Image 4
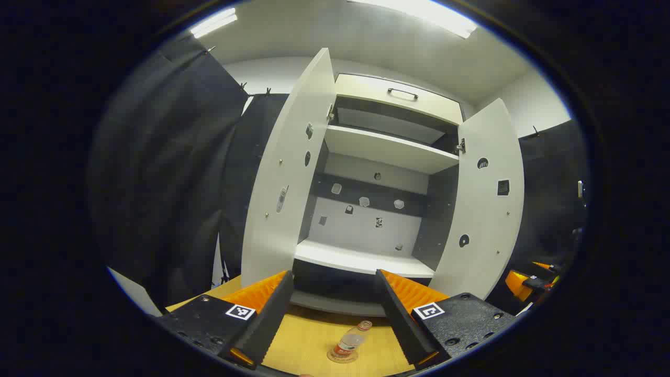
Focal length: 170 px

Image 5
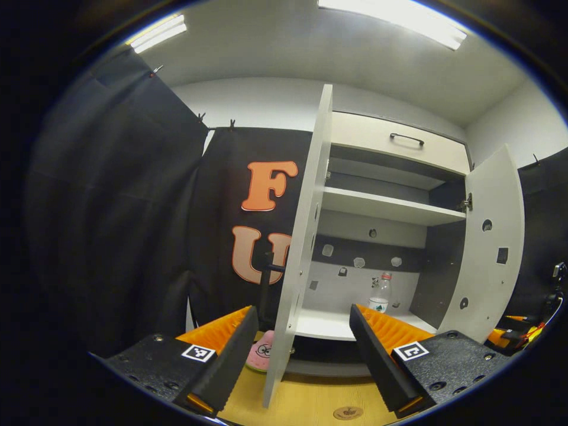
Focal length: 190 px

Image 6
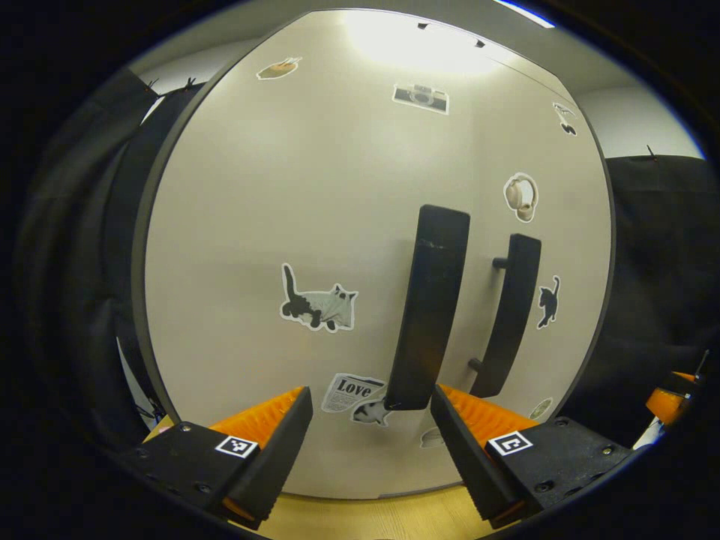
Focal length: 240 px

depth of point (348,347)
around 6.1 inches
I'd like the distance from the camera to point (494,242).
around 6.4 inches
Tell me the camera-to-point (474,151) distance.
around 6.0 inches
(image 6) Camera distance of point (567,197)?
around 6.8 inches
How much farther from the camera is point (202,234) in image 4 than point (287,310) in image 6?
22.0 inches
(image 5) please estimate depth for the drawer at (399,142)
around 17.8 inches
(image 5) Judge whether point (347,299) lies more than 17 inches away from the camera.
yes
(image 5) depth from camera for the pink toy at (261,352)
around 18.1 inches
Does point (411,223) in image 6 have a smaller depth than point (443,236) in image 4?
yes
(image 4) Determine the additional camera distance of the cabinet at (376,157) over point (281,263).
around 12.7 inches
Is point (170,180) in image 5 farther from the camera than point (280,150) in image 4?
yes
